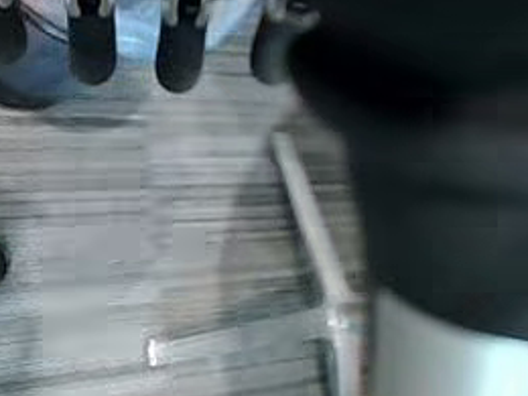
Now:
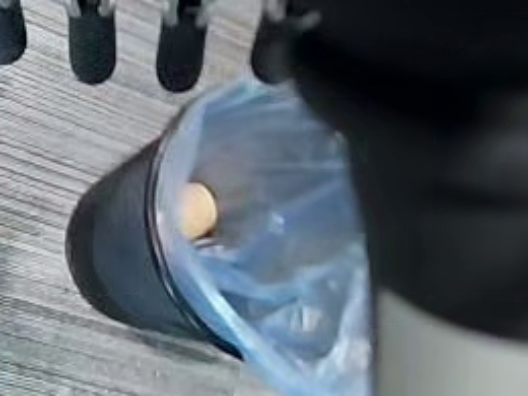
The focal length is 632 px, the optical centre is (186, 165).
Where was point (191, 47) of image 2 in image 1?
on the gripper
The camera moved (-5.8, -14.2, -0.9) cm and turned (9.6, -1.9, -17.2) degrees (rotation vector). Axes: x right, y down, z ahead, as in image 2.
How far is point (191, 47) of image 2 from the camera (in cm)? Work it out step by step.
Same point in image 1: it moves with the camera, so can't triangulate
Depth ≈ 17.9 cm
